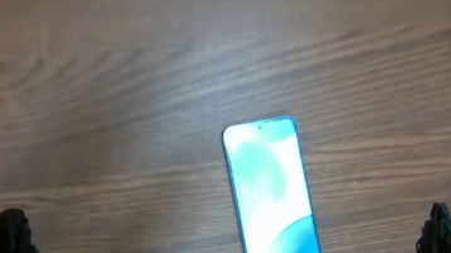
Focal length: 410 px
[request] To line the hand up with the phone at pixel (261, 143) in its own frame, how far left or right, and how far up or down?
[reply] 2.9 cm to the right; 15.9 cm down
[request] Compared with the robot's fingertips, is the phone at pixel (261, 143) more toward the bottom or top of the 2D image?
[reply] top
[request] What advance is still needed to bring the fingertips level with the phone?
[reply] 27.5 cm
